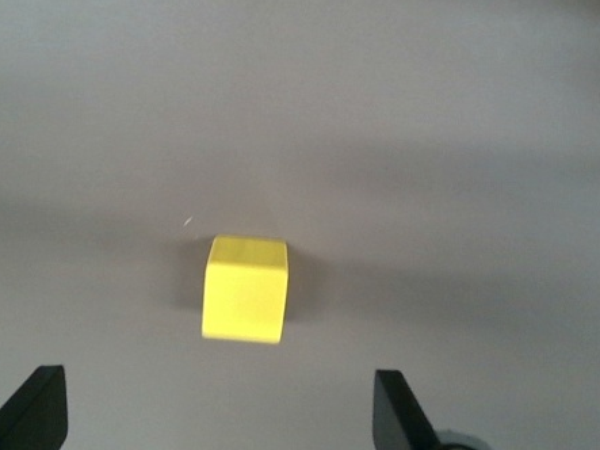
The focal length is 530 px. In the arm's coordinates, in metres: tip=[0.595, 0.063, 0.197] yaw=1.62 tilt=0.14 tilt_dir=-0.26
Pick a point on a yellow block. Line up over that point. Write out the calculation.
Yellow block: at (248, 270)
Where the gripper would land: (252, 210)
Error right in the picture ≈ 0.000 m
Error up in the picture ≈ -0.023 m
Picture right, in the arm's axes = (cos(yaw), sin(yaw)) = (cos(1.62), sin(1.62)) = (-0.049, 0.999)
Picture up, in the arm's axes = (-sin(yaw), cos(yaw)) = (-0.999, -0.049)
Move = error right × picture right + error up × picture up = 0.000 × (-0.049, 0.999) + (-0.023) × (-0.999, -0.049) = (0.023, 0.001) m
Goal = tip + move = (0.595, 0.063) + (0.023, 0.001) = (0.618, 0.064) m
Distance to move = √(0.023² + 0.001²) = 0.023 m
Already lined up (within 0.02 m)? 0.023 ≥ 0.02, so no
